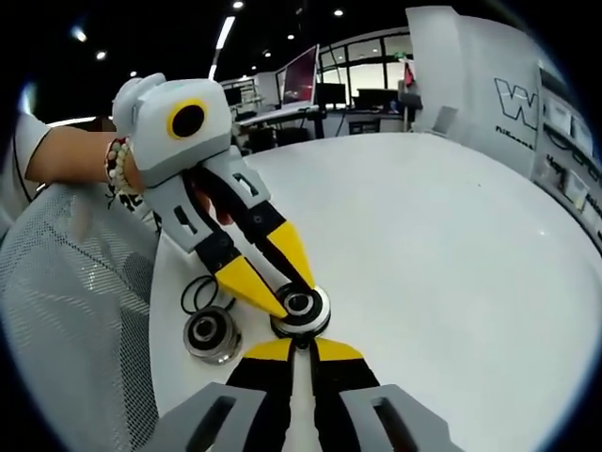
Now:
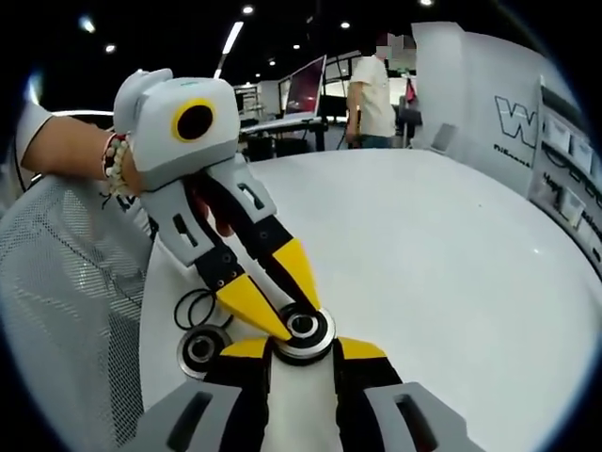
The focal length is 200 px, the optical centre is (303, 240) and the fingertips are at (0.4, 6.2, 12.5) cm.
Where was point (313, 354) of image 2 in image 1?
[309, 330]
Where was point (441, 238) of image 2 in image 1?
[439, 219]
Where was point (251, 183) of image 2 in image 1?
[246, 172]
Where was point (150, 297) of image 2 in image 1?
[158, 286]
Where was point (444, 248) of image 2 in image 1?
[441, 228]
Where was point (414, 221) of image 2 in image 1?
[411, 203]
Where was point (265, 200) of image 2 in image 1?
[259, 187]
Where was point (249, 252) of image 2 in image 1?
[247, 237]
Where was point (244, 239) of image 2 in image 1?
[241, 226]
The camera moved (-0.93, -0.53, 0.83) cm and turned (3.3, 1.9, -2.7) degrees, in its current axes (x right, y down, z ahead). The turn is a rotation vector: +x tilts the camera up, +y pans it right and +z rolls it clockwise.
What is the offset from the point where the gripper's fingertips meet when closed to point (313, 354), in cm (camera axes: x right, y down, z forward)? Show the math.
In image 1: (309, 330)
Lens distortion: too large to triangulate
Estimated depth ≈ 10.6 cm
Right of the camera ≈ 0.6 cm
Down from the camera ≈ 6.8 cm
From the fingertips = (right, down, depth) − fingertips = (0.6, 6.8, 10.6) − (0.4, 6.2, 12.5) = (0.2, 0.6, -1.9) cm
Is that point where the fingertips would close? yes
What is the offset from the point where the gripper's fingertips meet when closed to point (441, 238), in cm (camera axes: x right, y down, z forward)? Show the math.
In image 1: (439, 219)
Lens distortion: too large to triangulate
Estimated depth ≈ 22.0 cm
Right of the camera ≈ 18.4 cm
Down from the camera ≈ -0.2 cm
From the fingertips = (right, down, depth) − fingertips = (18.4, -0.2, 22.0) − (0.4, 6.2, 12.5) = (18.0, -6.4, 9.5) cm
Is that point where the fingertips would close? no
